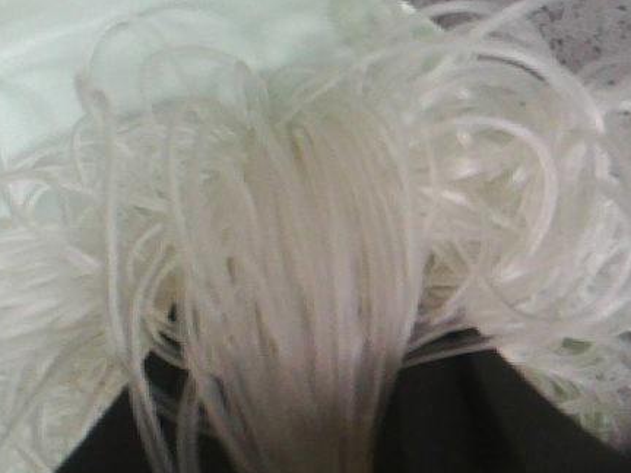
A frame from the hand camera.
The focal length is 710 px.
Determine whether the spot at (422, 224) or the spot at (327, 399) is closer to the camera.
the spot at (327, 399)
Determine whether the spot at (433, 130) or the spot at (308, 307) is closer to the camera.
the spot at (308, 307)
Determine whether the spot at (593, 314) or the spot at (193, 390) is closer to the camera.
the spot at (193, 390)
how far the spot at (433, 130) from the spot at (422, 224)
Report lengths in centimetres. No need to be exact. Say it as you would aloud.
three centimetres
